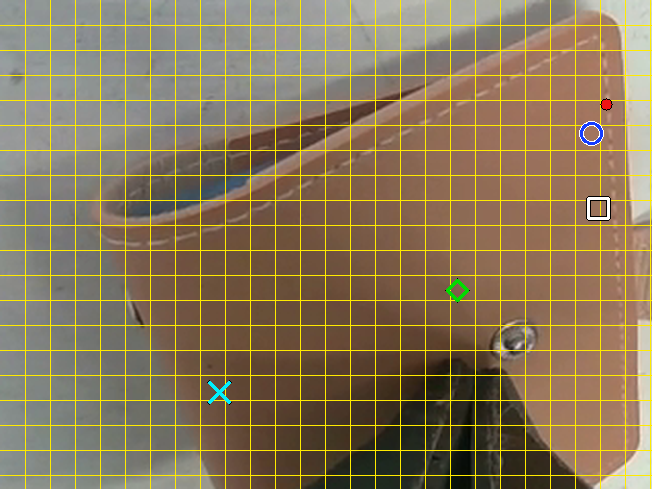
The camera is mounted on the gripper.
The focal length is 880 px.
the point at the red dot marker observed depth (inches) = 5.1
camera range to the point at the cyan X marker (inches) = 4.9
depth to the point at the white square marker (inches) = 5.5
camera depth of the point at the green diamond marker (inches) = 5.3
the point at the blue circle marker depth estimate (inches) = 5.2
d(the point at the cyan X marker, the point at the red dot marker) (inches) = 2.8
